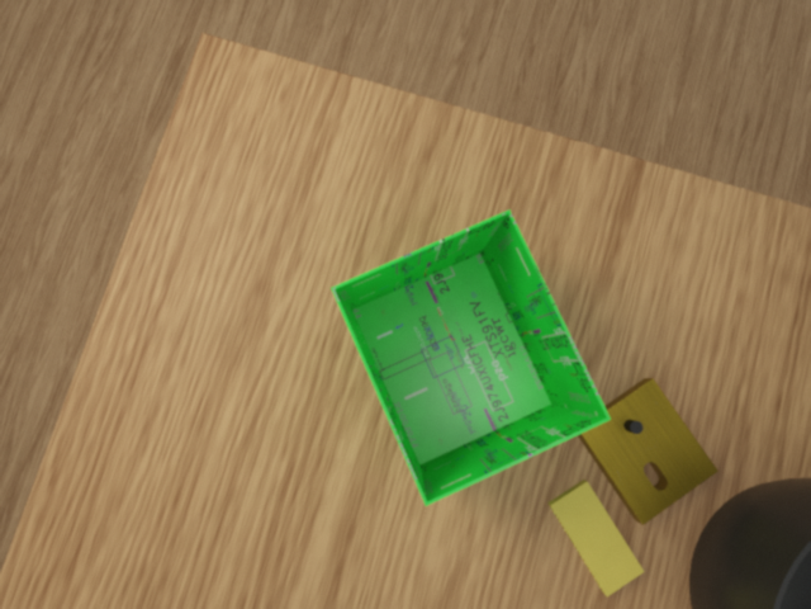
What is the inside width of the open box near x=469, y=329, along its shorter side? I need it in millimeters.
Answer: 106
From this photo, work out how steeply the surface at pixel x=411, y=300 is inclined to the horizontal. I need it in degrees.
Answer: 0
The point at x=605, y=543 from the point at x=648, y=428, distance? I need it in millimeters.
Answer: 87
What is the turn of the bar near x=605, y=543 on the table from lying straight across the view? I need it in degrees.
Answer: 59
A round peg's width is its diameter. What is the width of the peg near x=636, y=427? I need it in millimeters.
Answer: 9
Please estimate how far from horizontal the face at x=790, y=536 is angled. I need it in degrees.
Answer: 89
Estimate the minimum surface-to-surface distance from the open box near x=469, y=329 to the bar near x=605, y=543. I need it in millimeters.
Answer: 57
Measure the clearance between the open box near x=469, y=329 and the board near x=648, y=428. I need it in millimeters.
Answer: 21
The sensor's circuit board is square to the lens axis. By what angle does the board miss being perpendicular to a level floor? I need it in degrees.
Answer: 83
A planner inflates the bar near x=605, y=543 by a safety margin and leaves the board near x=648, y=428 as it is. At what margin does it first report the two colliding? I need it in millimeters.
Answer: 14
